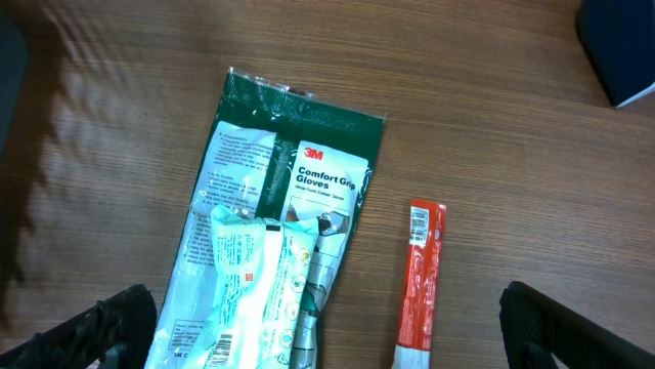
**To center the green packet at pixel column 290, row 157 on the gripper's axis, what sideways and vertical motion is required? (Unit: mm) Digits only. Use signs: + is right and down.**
(-31, 27)

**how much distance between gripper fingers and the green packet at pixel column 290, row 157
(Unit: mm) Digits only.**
187

